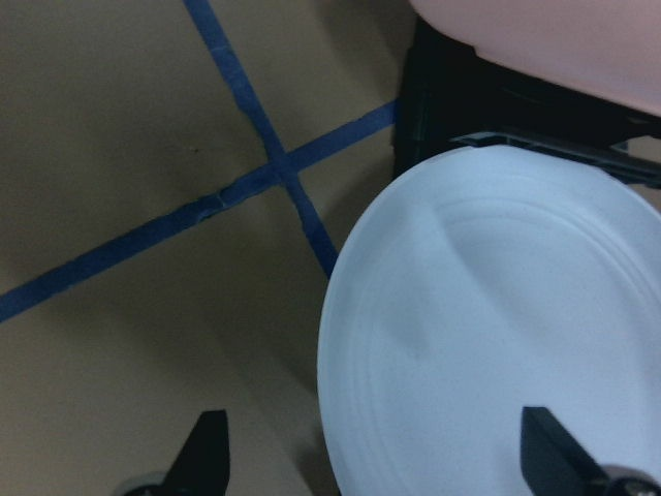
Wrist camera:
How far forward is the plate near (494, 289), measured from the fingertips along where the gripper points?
0.068 m.
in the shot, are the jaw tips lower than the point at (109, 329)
Yes.
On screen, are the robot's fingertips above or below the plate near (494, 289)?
Below.
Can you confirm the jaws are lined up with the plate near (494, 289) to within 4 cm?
No.
